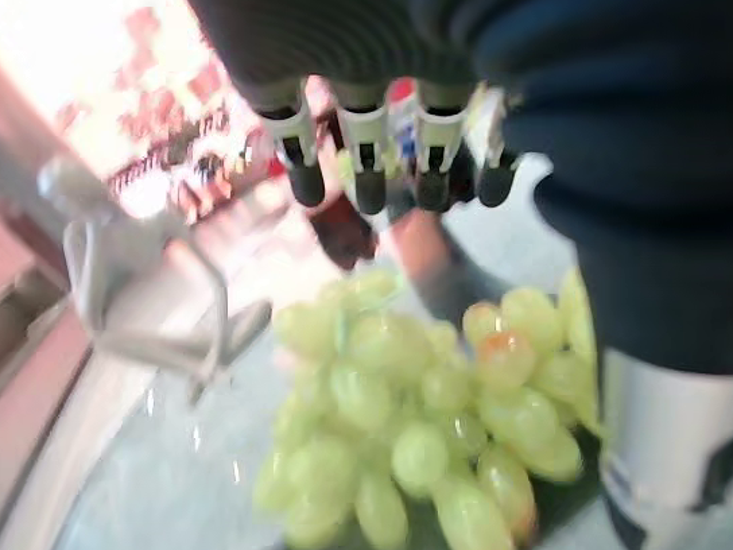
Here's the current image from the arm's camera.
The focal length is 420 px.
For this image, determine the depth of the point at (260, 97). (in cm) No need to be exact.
10 cm from the camera.
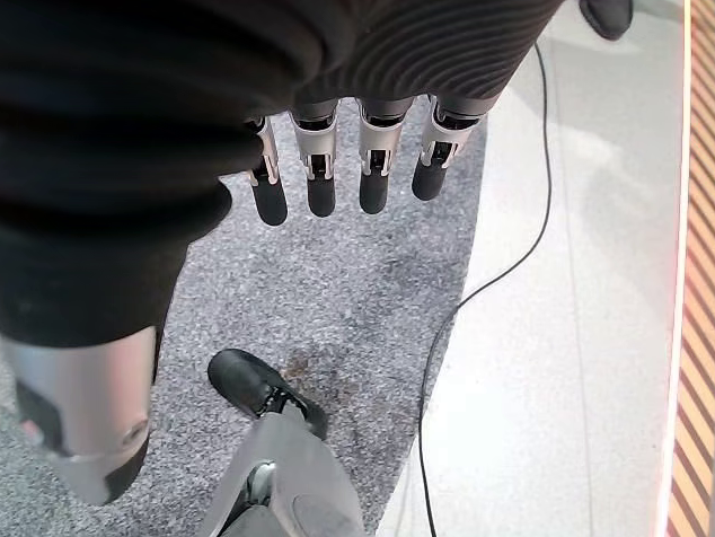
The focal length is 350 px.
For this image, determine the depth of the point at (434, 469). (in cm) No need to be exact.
52 cm from the camera.
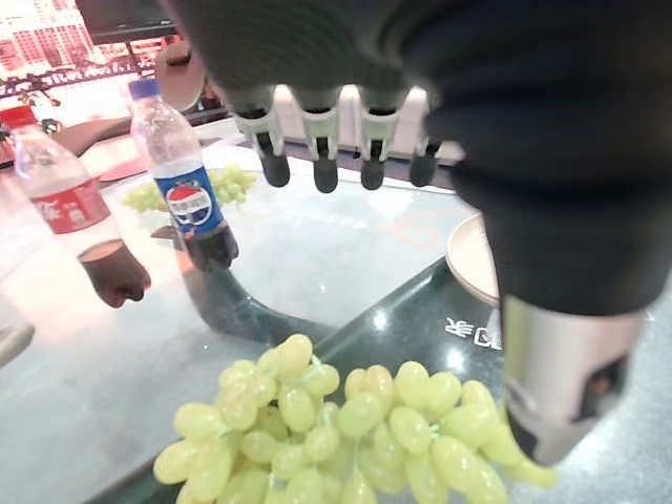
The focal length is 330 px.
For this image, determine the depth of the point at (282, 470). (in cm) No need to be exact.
18 cm from the camera.
